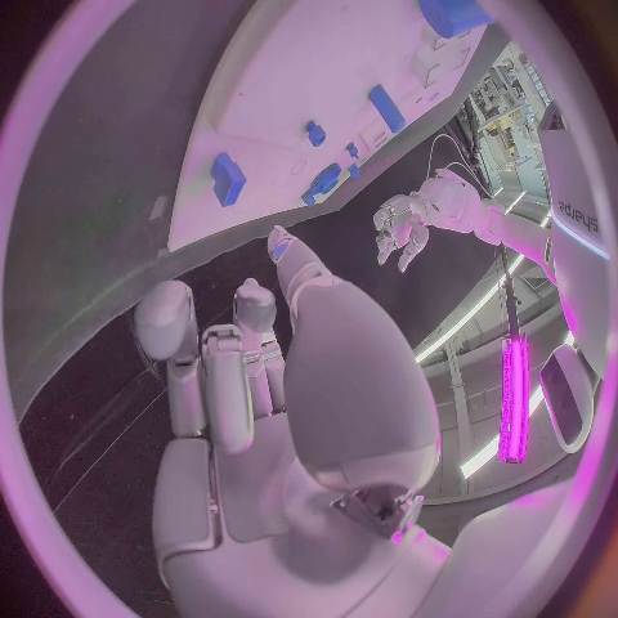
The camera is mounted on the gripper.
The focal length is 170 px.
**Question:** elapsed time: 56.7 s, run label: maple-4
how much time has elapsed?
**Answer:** 56.7 seconds have elapsed.

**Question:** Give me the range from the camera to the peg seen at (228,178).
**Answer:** 96 mm

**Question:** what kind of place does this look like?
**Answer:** it looks like an indoor lab or workshop with bright strip lights.

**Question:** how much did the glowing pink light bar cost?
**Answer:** i can't tell its price from the photo.

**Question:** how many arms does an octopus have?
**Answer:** eight arms

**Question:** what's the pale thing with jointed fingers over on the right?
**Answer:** it's a robot hand on the end of a robot arm.

